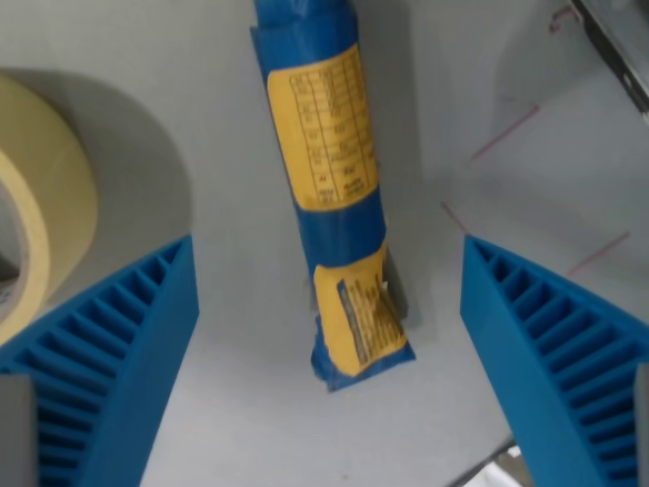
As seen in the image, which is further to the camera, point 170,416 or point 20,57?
point 170,416

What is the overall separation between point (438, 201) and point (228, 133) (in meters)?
0.086

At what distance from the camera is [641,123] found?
251mm

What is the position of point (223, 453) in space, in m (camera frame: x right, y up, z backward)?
(-0.046, -0.097, -0.313)

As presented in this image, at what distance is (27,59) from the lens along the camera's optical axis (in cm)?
24.6

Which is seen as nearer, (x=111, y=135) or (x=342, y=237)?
(x=342, y=237)

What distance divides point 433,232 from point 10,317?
0.516 ft

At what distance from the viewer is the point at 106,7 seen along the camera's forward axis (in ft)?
0.783

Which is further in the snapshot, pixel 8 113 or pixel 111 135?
pixel 111 135

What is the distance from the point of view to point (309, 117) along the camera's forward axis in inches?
8.67

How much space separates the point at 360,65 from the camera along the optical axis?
0.224 meters

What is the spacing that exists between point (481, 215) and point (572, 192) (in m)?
0.036

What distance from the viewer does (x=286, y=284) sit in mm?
279

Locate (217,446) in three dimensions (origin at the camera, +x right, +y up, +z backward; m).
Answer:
(-0.049, -0.093, -0.311)

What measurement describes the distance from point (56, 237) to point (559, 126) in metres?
0.184

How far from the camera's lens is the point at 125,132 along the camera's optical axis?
25.6cm

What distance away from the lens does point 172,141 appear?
25.6 cm

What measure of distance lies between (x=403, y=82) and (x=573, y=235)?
93 millimetres

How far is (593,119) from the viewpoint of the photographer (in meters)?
0.251

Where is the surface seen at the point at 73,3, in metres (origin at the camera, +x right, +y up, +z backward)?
(-0.088, 0.084, -0.238)

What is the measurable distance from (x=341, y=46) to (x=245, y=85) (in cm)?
4.9

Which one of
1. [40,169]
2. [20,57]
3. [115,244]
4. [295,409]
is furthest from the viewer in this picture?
[295,409]

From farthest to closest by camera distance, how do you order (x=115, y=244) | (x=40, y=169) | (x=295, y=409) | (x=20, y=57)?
1. (x=295, y=409)
2. (x=115, y=244)
3. (x=20, y=57)
4. (x=40, y=169)
